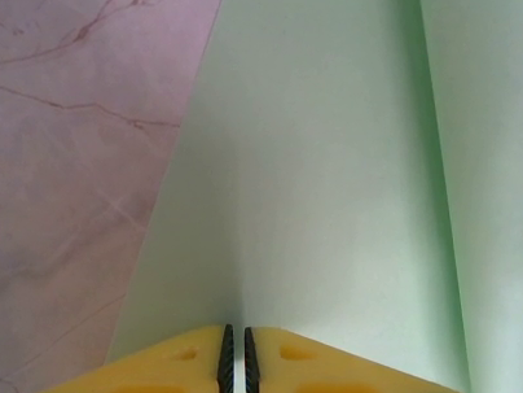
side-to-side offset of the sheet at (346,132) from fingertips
Right: 0.7 inches
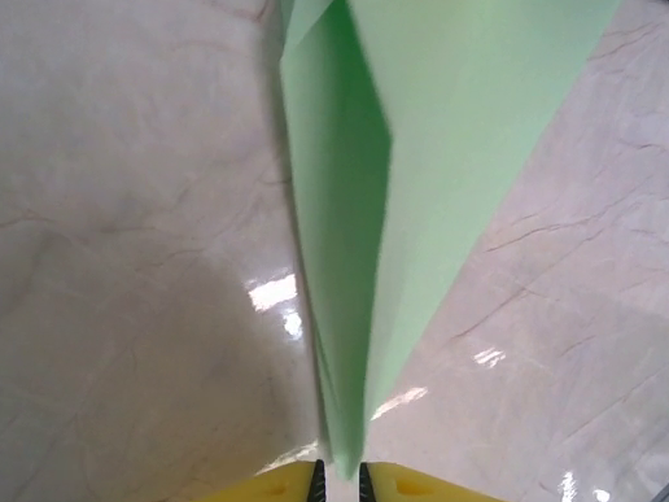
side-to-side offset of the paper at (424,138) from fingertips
Right: 0.6 inches
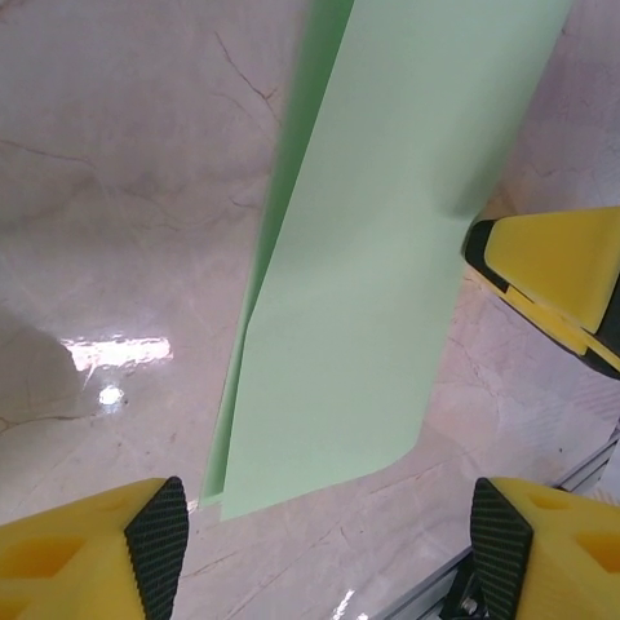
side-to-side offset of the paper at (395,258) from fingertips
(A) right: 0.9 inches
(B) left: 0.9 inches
(A) right: 0.9 inches
